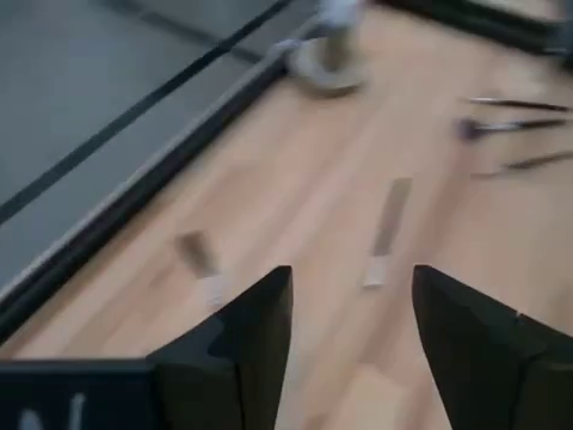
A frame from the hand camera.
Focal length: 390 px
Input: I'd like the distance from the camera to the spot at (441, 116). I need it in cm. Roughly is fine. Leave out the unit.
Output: 47
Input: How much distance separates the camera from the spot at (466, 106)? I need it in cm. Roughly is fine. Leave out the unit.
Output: 47
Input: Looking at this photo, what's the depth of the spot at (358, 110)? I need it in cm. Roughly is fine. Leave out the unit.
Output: 47
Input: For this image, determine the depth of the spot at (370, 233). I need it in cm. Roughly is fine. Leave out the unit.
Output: 37
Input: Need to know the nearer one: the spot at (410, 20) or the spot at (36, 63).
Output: spot at (410, 20)
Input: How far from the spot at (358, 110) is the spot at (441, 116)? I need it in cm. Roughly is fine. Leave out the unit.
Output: 10
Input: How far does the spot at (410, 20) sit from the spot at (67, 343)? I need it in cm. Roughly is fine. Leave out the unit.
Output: 61
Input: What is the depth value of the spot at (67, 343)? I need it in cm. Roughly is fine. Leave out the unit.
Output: 32
